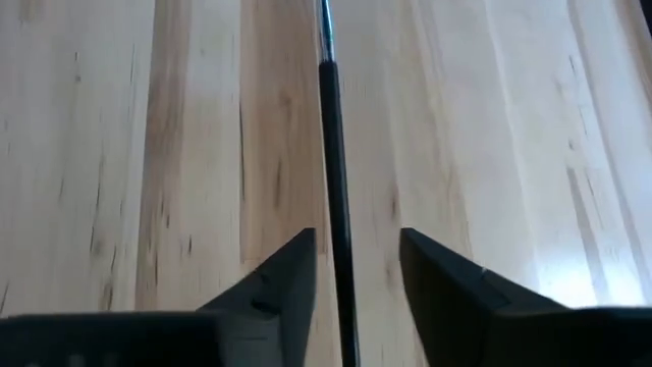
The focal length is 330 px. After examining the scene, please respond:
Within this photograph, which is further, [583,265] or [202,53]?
[583,265]

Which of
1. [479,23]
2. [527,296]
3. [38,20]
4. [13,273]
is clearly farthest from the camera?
[479,23]

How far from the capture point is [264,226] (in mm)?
162

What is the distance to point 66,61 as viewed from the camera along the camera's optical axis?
15.4 centimetres

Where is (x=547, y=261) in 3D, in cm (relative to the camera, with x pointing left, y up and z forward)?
(-13.6, -4.9, 20.7)

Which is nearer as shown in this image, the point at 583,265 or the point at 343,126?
the point at 343,126

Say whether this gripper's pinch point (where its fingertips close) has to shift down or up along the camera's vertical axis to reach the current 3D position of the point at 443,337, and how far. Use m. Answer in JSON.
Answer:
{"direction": "down", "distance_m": 0.017}

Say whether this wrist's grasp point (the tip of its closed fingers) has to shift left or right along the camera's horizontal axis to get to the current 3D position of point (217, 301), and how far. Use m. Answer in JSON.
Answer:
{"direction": "left", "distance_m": 0.032}

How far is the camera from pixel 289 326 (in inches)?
2.54

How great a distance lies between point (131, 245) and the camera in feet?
0.473

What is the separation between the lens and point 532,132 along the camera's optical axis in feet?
0.754

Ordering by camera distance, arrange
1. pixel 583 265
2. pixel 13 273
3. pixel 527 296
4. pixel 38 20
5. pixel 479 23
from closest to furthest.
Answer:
pixel 527 296, pixel 13 273, pixel 38 20, pixel 583 265, pixel 479 23

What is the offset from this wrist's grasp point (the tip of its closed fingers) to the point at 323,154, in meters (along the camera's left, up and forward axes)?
(0.015, 0.034, 0.071)

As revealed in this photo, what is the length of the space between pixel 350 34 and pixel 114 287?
18.5 cm

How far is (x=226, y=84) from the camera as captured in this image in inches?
6.85

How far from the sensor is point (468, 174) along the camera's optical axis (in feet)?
0.673

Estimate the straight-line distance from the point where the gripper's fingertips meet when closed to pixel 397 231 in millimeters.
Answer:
78

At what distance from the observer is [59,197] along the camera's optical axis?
14.0 centimetres

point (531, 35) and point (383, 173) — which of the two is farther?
point (531, 35)

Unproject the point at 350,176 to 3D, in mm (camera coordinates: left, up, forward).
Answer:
(-10, 4, 182)

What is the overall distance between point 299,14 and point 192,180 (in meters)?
0.118

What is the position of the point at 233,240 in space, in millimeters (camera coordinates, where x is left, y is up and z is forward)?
(47, -27, 157)

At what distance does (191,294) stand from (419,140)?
5.87 inches

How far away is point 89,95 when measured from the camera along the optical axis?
0.153 metres

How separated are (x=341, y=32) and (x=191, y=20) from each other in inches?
3.42

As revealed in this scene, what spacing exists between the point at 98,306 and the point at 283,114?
0.122m

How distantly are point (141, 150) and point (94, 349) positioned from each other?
140mm
